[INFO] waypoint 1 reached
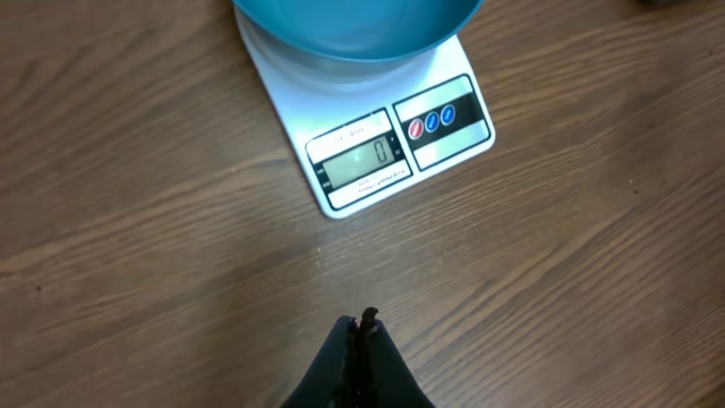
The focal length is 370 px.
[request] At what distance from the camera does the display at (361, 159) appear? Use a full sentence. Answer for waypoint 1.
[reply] Relative to the camera, the display at (361, 159) sits at a depth of 0.272 m.
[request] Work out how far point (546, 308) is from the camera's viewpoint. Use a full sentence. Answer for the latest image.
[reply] Relative to the camera, point (546, 308) sits at a depth of 0.310 m.
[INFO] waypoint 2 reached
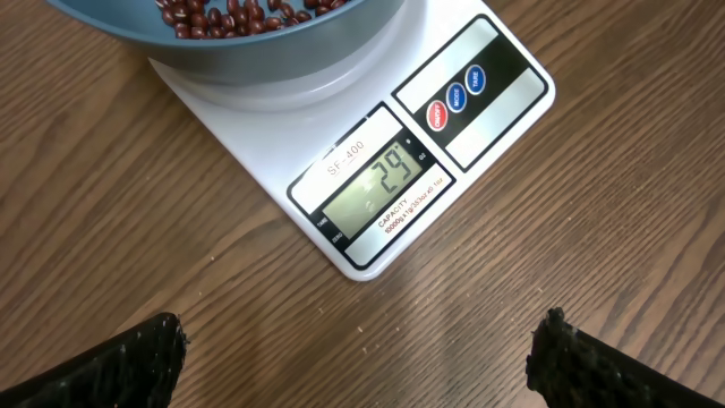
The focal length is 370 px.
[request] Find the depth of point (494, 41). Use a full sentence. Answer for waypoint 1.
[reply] Point (494, 41) sits 0.316 m from the camera.
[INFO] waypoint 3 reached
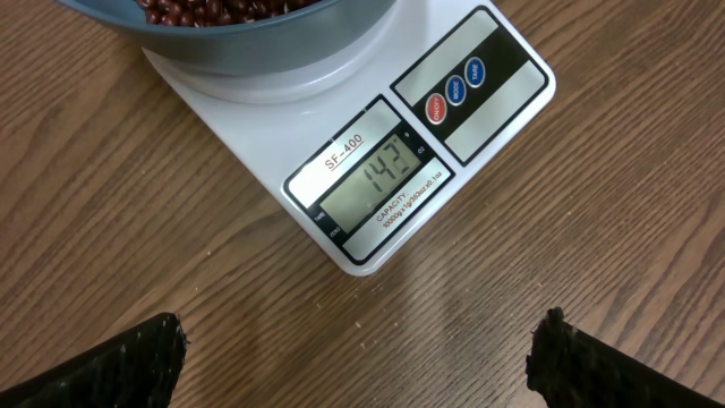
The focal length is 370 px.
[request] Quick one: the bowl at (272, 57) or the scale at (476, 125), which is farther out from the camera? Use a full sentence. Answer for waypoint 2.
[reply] Between the scale at (476, 125) and the bowl at (272, 57), the object deeper in the scene is the scale.
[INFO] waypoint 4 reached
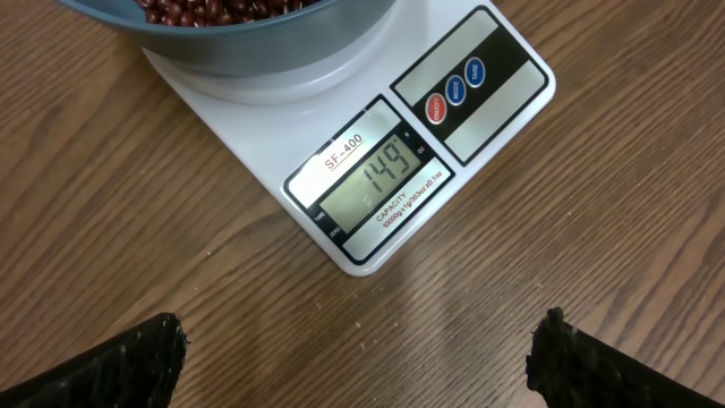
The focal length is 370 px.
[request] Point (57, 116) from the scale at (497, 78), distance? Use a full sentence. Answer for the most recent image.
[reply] Going straight from point (57, 116) to the scale at (497, 78) covers 0.241 m.
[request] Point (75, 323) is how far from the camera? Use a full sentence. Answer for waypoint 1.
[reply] The photo places point (75, 323) at a depth of 0.251 m.
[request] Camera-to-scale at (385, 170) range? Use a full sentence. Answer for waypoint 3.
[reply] Along the camera's viewing axis, the scale at (385, 170) is 0.181 m out.
